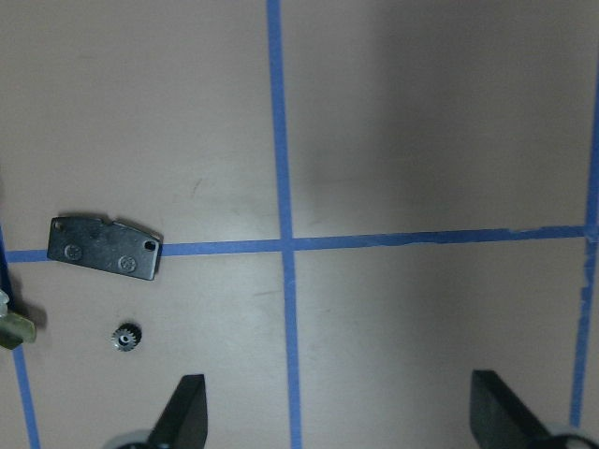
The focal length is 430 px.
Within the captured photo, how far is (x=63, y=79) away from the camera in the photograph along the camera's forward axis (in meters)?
0.332

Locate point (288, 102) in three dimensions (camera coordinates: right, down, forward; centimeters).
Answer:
(-1.0, -9.4, 33.0)

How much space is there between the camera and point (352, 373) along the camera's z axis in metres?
0.372

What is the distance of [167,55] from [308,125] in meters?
0.118

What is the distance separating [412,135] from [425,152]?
17 millimetres

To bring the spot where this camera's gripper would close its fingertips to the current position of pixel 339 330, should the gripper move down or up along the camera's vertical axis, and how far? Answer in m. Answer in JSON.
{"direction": "down", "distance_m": 0.030}

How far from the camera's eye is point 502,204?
1.113 ft

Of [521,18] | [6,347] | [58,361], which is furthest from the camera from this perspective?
[58,361]

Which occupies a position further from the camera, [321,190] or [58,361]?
[58,361]

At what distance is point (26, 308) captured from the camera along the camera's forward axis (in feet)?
1.217

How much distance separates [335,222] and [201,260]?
114mm

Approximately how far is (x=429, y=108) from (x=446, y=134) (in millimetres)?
24

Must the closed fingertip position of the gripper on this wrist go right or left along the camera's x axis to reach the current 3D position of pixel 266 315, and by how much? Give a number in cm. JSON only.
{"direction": "left", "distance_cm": 4.2}

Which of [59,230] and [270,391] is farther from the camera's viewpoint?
[270,391]

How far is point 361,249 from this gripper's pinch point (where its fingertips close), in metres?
0.197

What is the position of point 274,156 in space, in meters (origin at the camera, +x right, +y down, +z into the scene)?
(-0.021, -0.054, 0.338)

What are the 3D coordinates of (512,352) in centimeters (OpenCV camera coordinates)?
(17.6, 10.6, 36.3)

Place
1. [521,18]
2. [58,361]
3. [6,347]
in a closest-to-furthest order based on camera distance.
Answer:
1. [521,18]
2. [6,347]
3. [58,361]

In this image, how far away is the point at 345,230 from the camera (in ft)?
1.141

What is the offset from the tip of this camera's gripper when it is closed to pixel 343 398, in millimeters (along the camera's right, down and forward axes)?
(23, 93, 217)

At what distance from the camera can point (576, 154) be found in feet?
1.082

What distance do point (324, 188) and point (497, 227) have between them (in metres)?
0.140

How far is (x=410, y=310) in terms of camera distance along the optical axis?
35.9cm

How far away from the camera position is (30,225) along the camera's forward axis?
0.356m

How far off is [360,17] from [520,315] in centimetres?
26.7

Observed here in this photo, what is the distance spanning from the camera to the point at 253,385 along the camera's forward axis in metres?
0.378
